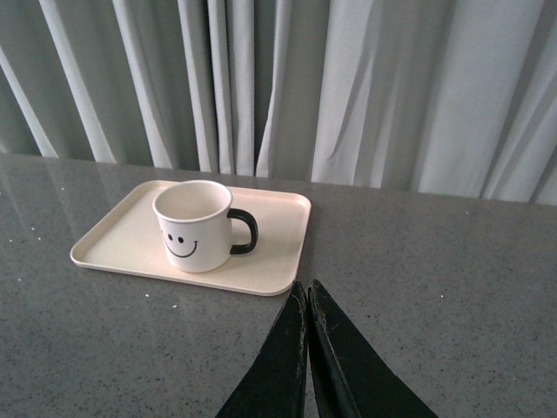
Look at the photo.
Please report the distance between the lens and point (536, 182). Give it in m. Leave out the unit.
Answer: 0.556
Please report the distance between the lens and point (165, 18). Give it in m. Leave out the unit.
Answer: 0.566
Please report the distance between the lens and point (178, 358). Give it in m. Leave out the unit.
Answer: 0.345
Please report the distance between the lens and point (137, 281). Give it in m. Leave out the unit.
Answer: 0.435
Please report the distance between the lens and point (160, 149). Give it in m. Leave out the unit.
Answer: 0.685
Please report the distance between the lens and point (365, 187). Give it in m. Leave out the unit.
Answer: 0.639
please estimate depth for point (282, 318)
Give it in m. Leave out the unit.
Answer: 0.080
